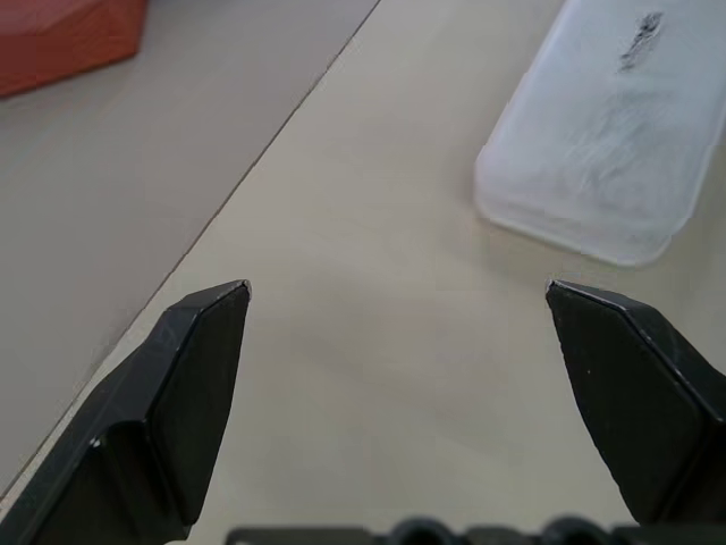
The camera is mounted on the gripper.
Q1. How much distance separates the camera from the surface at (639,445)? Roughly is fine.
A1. Roughly 3 in.

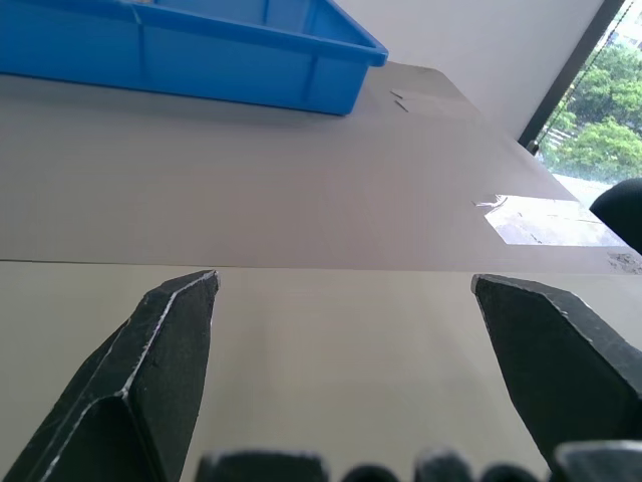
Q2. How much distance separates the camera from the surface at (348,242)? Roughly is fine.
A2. Roughly 9 in.

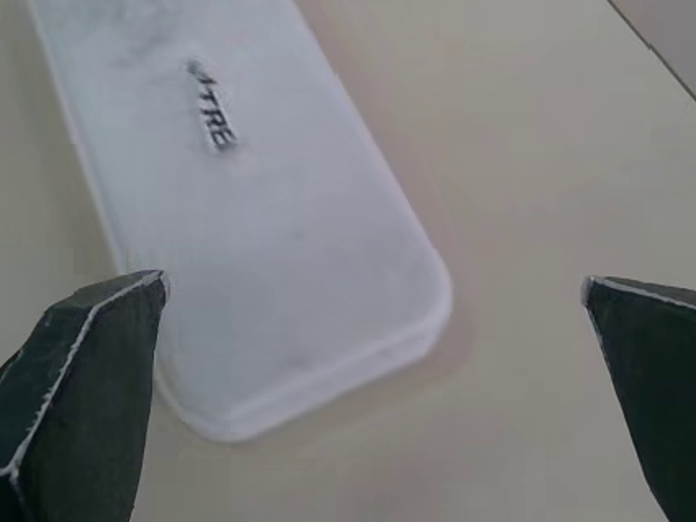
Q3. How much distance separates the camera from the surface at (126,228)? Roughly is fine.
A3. Roughly 8 in.

